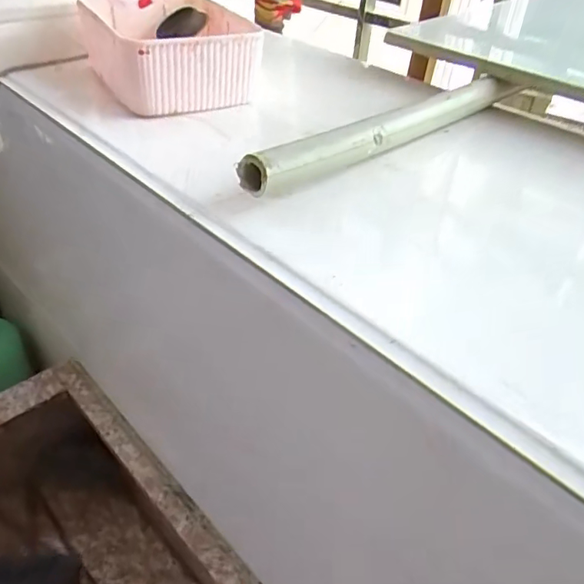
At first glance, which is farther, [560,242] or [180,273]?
[560,242]

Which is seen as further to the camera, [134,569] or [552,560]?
[134,569]

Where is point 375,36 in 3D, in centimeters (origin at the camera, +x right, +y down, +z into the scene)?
(16.1, -49.3, 99.6)

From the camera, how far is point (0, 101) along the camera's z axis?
777mm

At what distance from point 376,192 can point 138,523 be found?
45.8 centimetres

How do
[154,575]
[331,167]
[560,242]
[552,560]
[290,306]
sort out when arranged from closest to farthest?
[552,560], [290,306], [331,167], [560,242], [154,575]

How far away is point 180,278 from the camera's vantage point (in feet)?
0.944

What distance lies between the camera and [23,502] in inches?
21.35

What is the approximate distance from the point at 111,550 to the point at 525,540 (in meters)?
0.479

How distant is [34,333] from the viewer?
0.693 metres

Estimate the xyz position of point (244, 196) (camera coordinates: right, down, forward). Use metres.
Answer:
(-0.023, -0.047, 0.253)

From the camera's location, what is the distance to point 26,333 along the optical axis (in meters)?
0.695

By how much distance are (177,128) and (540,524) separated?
27.4 centimetres

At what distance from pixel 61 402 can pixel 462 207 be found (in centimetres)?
42.8

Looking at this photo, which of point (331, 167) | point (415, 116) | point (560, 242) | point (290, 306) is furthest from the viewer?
point (560, 242)

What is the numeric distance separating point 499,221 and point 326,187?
159 millimetres

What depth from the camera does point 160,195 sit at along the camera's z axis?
0.857 feet

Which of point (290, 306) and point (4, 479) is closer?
point (290, 306)

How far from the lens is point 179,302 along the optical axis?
304 millimetres

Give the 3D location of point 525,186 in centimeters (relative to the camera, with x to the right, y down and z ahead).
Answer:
(15.7, -7.1, 34.6)

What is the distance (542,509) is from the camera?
16.0 centimetres

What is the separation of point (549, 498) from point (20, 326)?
0.698m

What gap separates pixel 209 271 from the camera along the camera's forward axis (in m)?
0.257
